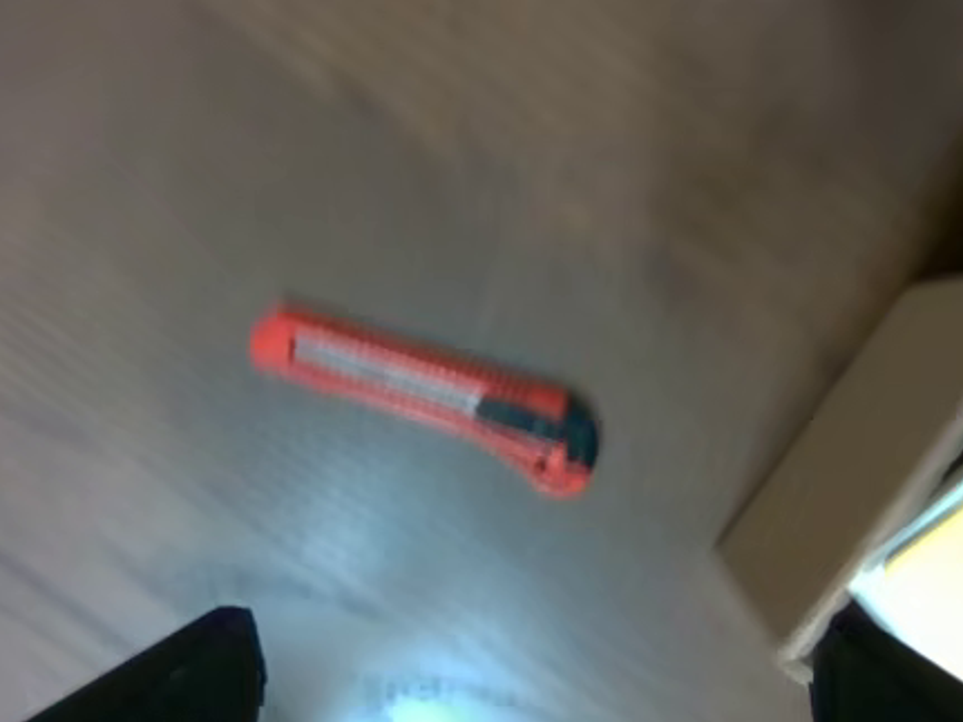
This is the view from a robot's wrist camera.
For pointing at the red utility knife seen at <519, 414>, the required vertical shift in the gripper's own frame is down.
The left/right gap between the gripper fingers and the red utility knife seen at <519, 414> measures 0.2 inches left.
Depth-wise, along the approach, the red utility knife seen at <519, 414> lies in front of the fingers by 7.2 inches.
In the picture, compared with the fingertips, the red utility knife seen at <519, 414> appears higher.
